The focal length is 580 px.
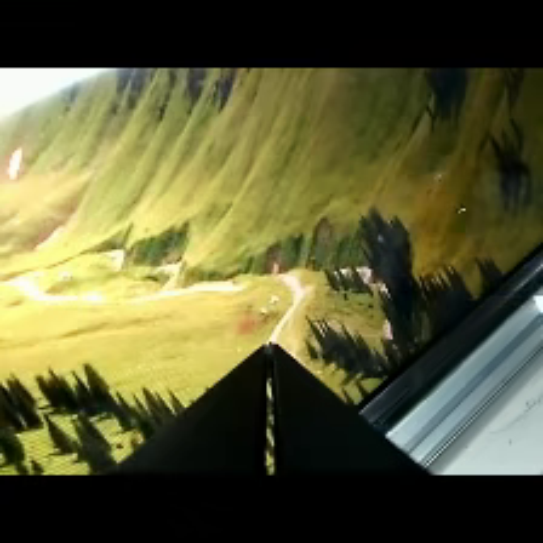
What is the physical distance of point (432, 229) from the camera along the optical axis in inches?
18.53

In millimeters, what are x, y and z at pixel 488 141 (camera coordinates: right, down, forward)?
(202, -120, 500)

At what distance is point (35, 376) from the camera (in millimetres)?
347

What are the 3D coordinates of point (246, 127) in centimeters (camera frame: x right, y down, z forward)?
(-0.5, -10.6, 40.1)

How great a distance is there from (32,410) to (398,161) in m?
0.32

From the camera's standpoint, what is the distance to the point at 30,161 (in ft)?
1.13

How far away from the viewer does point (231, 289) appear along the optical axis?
394mm

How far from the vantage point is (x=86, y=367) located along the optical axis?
1.171 ft

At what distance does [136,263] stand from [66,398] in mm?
93

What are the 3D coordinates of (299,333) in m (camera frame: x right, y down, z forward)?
(0.033, 0.038, 0.418)

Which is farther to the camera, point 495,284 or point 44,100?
point 495,284

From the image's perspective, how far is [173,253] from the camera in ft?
1.24

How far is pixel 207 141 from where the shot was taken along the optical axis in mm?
389

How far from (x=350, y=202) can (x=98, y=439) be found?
0.797 feet

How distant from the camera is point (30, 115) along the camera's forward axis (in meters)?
0.35

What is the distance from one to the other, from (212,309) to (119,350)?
0.07m

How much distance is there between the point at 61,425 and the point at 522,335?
1.175ft

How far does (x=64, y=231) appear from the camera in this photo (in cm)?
35.0

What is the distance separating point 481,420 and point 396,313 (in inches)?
3.87
